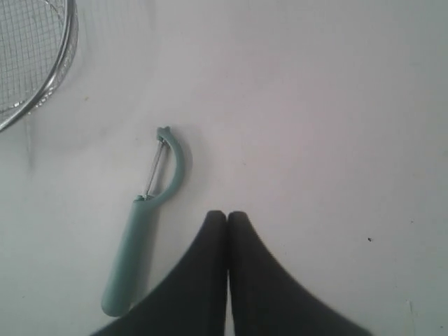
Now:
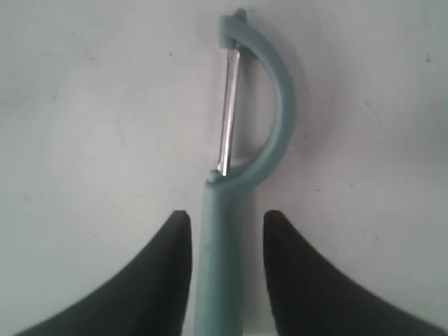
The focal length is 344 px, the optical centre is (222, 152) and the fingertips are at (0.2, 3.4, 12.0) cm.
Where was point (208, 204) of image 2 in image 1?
[132, 211]
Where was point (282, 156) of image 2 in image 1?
[173, 195]
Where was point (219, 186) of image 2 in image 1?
[137, 201]
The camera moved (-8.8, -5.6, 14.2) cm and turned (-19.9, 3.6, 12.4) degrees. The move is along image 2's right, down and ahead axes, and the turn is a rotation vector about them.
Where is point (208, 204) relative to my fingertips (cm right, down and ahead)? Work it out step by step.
In image 1: (132, 211)
Lens distortion: small
Corrected for the turn = (132, 211) rotated by (19.9, -3.6, -12.4) degrees = (111, 112)
Disparity in x = 111 − 208 = -97 px
Pixels from centre = 111 − 222 = -111 px
Depth = (focal length × move right − pixels from centre × move ahead) / disparity = (344 × (-8.8) − (-111) × 14.2) / (-97) = (-3027.2 − (-1576.2)) / (-97) = -1451 / (-97) = 15.0 cm
Right of the camera = (x − centre x) × depth / focal length = (208 − 222) × 15.0 / 344 = -0.6 cm
Down from the camera = (y − centre y) × depth / focal length = (204 − 152) × 15.0 / 344 = 2.3 cm
From the fingertips = (right, down, depth) − fingertips = (-0.6, 2.3, 15.0) − (0.2, 3.4, 12.0) = (-0.8, -1.1, 3.0) cm
Would the fingertips close on that exact spot? no
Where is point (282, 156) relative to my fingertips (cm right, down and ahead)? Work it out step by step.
In image 1: (173, 195)
Lens distortion: small
Corrected for the turn = (173, 195) rotated by (19.9, -3.6, -12.4) degrees = (147, 87)
Disparity in x = 147 − 282 = -135 px
Pixels from centre = 147 − 222 = -75 px
Depth = (focal length × move right − pixels from centre × move ahead) / disparity = (344 × (-8.8) − (-75) × 14.2) / (-135) = (-3027.2 − (-1065)) / (-135) = -1962.2 / (-135) = 14.5 cm
Right of the camera = (x − centre x) × depth / focal length = (282 − 222) × 14.5 / 344 = 2.5 cm
Down from the camera = (y − centre y) × depth / focal length = (156 − 152) × 14.5 / 344 = 0.2 cm
From the fingertips = (right, down, depth) − fingertips = (2.5, 0.2, 14.5) − (0.2, 3.4, 12.0) = (2.3, -3.2, 2.5) cm
Would the fingertips close on that exact spot? no
